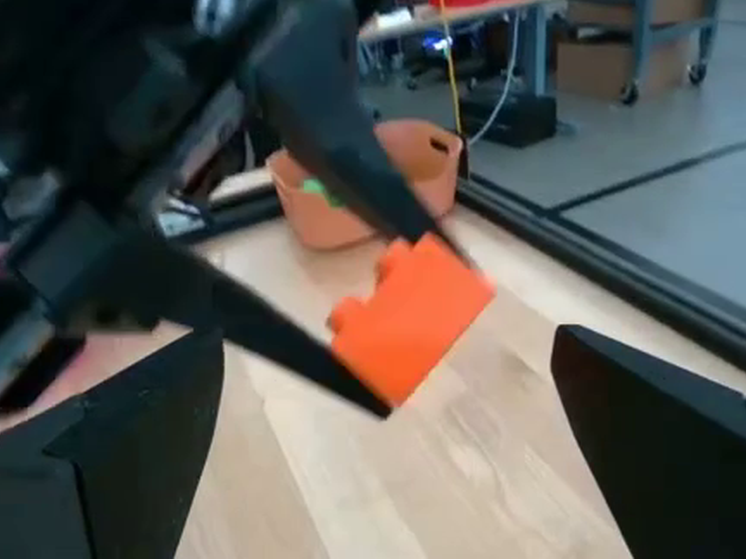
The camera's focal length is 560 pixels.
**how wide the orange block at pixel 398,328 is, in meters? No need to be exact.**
Looks like 0.02 meters.

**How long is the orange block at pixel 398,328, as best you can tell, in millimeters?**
37 millimeters.

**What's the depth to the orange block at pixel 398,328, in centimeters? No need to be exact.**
About 13 centimeters.

